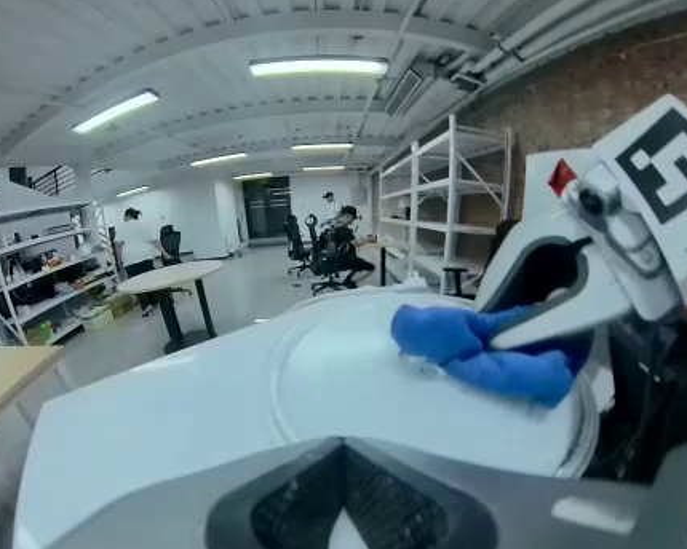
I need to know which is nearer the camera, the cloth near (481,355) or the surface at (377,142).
The cloth near (481,355) is the nearer one.
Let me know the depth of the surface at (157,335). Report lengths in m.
It's about 2.288 meters away.
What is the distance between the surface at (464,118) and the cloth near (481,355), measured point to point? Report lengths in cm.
That's roughly 350.4 centimeters.
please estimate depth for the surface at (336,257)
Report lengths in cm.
It's roughly 313.5 centimeters from the lens.
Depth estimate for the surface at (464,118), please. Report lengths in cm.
265.6 centimeters from the camera.
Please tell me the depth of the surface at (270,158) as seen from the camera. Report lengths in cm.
Approximately 539.4 centimeters.
